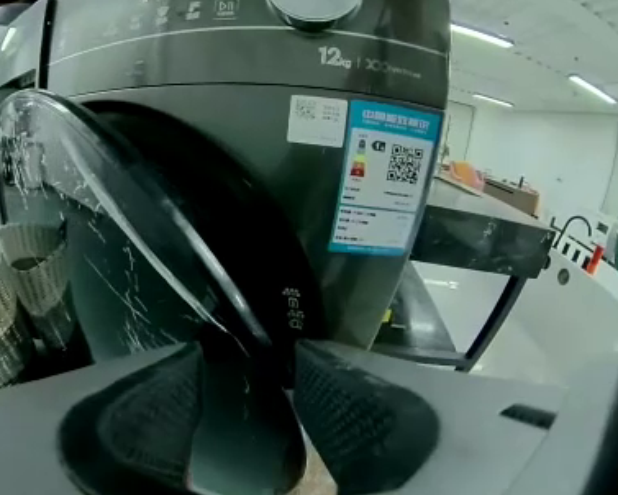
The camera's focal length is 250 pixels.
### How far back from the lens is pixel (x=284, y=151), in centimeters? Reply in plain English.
The distance from the camera to pixel (x=284, y=151) is 17.7 centimetres.

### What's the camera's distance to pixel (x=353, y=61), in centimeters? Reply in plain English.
The image puts pixel (x=353, y=61) at a depth of 15.2 centimetres.

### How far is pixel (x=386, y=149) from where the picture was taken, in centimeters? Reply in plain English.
The camera's distance to pixel (x=386, y=149) comes out to 18.0 centimetres.

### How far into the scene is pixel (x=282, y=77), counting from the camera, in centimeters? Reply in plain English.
Along the camera's viewing axis, pixel (x=282, y=77) is 15.5 centimetres out.

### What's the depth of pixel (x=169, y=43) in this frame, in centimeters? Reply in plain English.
The depth of pixel (x=169, y=43) is 13.8 centimetres.

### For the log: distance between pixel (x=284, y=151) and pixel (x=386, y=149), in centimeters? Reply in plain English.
The segment joining pixel (x=284, y=151) and pixel (x=386, y=149) has a length of 7.7 centimetres.

